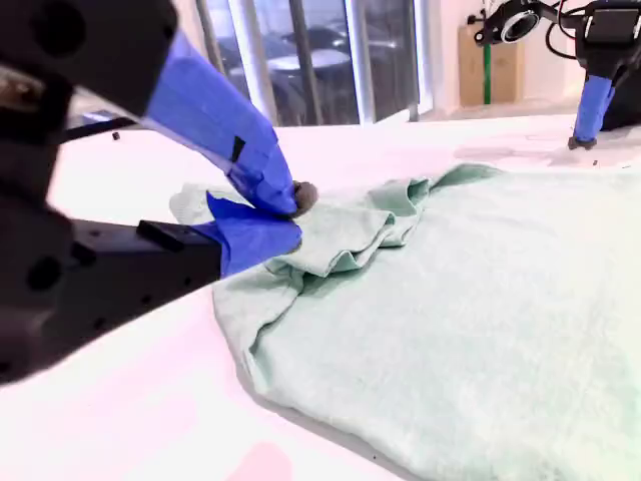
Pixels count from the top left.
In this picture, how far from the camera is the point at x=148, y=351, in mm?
Somewhere near 202 millimeters.

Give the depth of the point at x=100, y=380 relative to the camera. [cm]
It's roughly 18.6 centimeters from the lens.

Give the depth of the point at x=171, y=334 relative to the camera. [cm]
Maybe 21.1 centimeters.

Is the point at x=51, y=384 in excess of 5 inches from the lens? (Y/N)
Y

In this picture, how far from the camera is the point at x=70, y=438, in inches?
About 6.1 inches.

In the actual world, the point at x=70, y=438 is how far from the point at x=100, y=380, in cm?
Roughly 3.3 centimeters.

